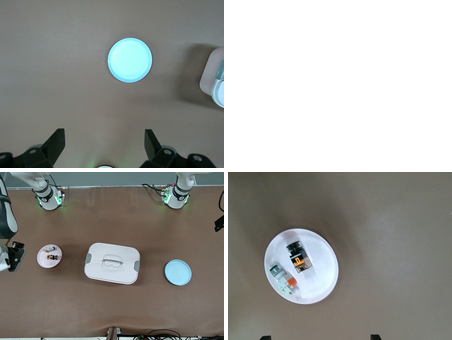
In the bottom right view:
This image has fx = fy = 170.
can u tell if the orange switch seen at (298, 258) is left or right of gripper
Left
Along the gripper's pointing direction, how far is the fingertip plane from the orange switch seen at (298, 258) (m)?
0.214 m
How far in front of the end effector tip, along its axis, is the small pink plate seen at (322, 289) (m)?
0.250 m
My hand camera: how far up or down to the orange switch seen at (298, 258) from my aim (m)?
Up by 0.076 m
